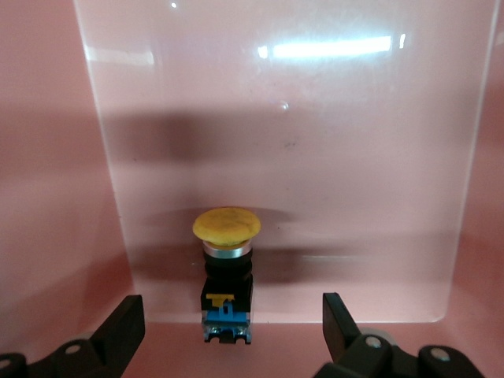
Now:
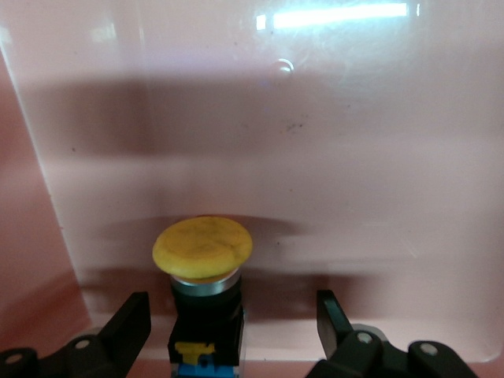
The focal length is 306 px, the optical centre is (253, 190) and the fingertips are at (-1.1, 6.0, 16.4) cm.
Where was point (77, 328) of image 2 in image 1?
[126, 291]
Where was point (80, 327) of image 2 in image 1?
[127, 290]
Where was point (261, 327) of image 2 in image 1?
[265, 294]
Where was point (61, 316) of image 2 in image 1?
[117, 280]
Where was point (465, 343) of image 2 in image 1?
[419, 307]
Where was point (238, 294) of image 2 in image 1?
[250, 262]
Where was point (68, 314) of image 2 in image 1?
[120, 280]
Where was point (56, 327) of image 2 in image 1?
[114, 287]
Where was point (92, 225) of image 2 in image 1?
[143, 214]
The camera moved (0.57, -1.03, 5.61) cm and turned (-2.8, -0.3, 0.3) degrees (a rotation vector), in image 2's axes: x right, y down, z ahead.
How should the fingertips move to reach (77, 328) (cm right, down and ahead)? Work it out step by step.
Same point in image 1: (126, 291)
Lens distortion: small
Corrected for the turn = (126, 291) rotated by (2.8, 0.3, -0.3) degrees = (130, 275)
Parallax in x = 130 - 77 = 53 px
Pixels from centre = 130 - 253 = -123 px
Depth = (focal length * move right - pixels from centre * move ahead) / parallax = (306 * 0.57 - (-123) * 5.61) / 53 = (174.42 - (-690.03)) / 53 = 864.45 / 53 = 16.3 cm
Right of the camera: about -9.5 cm
Down from the camera: about 7.5 cm
Offset = (right, down, depth) - fingertips = (-9.5, 7.5, 16.3) - (-1.1, 6.0, 16.4) = (-8.4, 1.5, -0.1) cm
Would closing now pinch that exact spot? no
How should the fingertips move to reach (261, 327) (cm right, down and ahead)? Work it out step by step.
Same point in image 1: (265, 294)
Lens distortion: small
Corrected for the turn = (265, 294) rotated by (2.8, 0.3, -0.3) degrees = (267, 278)
Parallax in y = 278 - 327 = -49 px
Pixels from centre = 278 - 190 = 88 px
Depth = (focal length * move down - pixels from centre * move ahead) / parallax = (306 * (-1.03) - 88 * 5.61) / (-49) = (-315.18 - 493.68) / (-49) = -808.86 / (-49) = 16.5 cm
Right of the camera = (x - centre x) * depth / focal length = (261 - 253) * 16.5 / 306 = 0.4 cm
Down from the camera = (y - centre y) * depth / focal length = (327 - 190) * 16.5 / 306 = 7.4 cm
Offset = (right, down, depth) - fingertips = (0.4, 7.4, 16.5) - (-1.1, 6.0, 16.4) = (1.5, 1.4, 0.1) cm
Would closing now pinch that exact spot? maybe
